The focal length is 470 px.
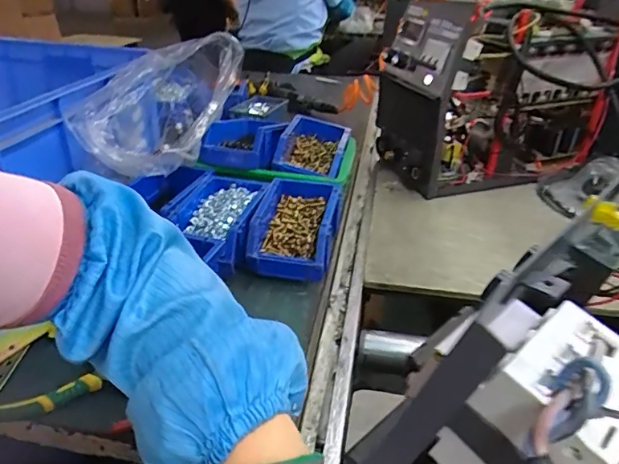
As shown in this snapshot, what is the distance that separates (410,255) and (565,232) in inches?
18.59

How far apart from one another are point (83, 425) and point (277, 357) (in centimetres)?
24.6

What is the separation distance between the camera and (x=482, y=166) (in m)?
0.912

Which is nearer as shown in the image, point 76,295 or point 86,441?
point 76,295

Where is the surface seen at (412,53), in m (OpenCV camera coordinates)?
(0.183, -0.319, 0.839)

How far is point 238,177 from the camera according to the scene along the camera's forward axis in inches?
27.36

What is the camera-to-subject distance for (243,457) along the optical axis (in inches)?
10.01

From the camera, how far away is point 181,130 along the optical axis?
33.69 inches

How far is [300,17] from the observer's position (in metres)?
1.712

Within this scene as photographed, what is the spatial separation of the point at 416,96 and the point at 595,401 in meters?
0.697

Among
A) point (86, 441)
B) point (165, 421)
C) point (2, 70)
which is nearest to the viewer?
point (165, 421)

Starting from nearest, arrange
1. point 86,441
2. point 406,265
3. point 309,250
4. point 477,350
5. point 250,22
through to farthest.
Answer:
point 477,350, point 86,441, point 309,250, point 406,265, point 250,22

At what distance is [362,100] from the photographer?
114.6 centimetres

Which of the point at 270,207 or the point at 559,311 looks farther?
the point at 270,207

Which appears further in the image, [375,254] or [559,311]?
[375,254]

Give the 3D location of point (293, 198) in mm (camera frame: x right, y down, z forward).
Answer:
(-24, -49, 681)

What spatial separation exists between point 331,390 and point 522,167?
0.694 metres

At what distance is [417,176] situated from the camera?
0.840 meters

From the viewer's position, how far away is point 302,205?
67.4 centimetres

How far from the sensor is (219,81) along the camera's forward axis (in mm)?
729

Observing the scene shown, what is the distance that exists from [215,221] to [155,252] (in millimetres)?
334

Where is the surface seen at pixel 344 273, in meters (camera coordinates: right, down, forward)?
(0.048, 0.058, 0.654)
